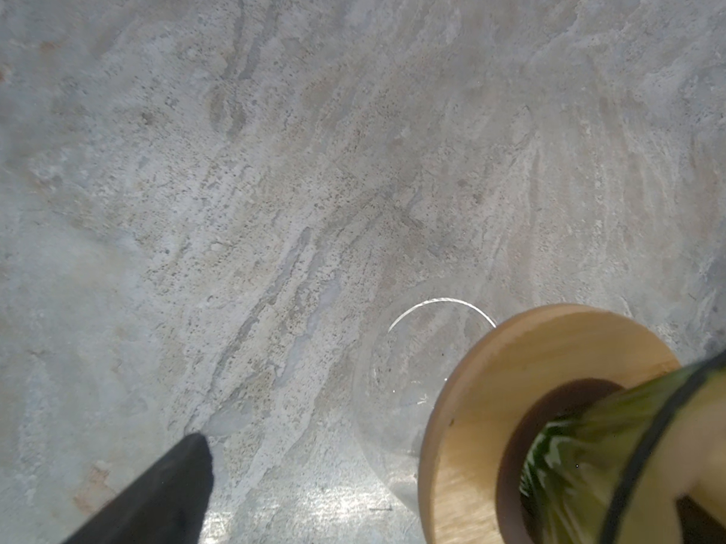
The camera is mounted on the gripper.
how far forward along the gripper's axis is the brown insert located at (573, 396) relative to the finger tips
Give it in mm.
27 mm.
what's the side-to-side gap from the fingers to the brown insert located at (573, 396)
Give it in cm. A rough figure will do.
5 cm right.
